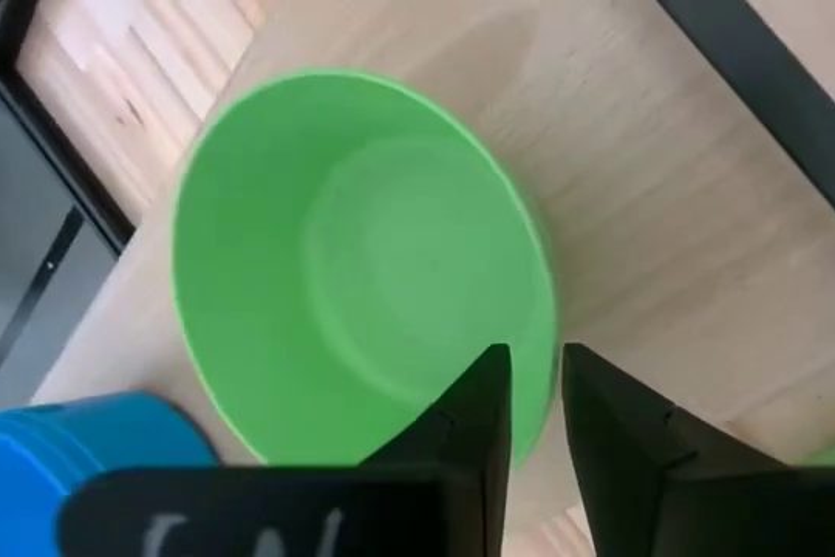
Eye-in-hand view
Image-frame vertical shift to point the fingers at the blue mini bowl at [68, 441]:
Down.
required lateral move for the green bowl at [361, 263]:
Left.
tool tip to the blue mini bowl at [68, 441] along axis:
60 mm.
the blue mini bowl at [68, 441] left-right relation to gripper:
Left.
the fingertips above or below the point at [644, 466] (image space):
Above.
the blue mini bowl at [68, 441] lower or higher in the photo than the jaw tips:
Lower.
